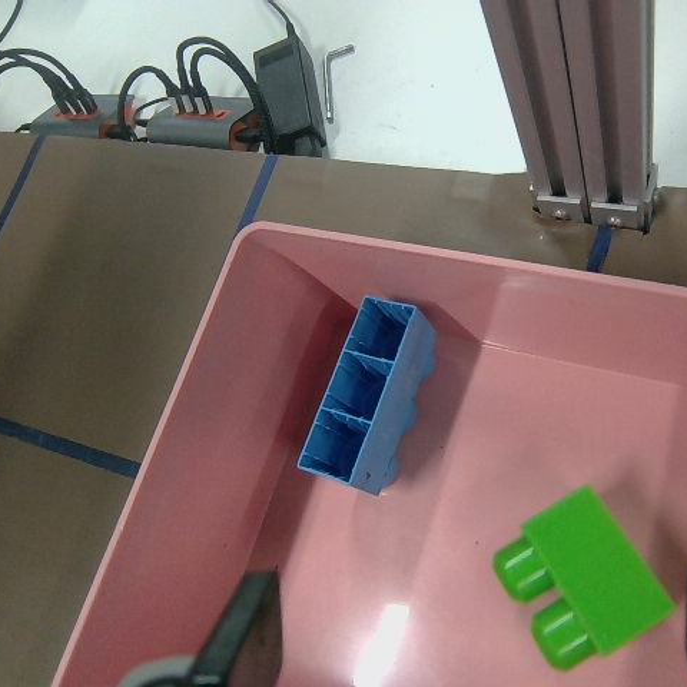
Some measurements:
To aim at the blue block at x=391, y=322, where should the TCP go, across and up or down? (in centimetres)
left 3.4 cm and up 4.6 cm
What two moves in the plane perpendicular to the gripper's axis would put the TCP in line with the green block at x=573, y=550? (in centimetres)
right 5.1 cm and down 5.0 cm
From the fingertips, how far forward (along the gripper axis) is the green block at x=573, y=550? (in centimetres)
~13.3 cm
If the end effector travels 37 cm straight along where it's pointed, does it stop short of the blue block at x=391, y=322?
no
